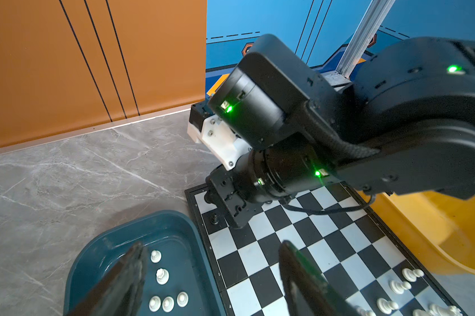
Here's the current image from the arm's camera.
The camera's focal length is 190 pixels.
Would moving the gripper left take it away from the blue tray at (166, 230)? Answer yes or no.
no
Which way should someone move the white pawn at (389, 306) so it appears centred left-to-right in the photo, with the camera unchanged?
left
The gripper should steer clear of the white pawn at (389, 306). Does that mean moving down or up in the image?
up
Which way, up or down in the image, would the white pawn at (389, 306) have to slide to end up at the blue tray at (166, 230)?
up
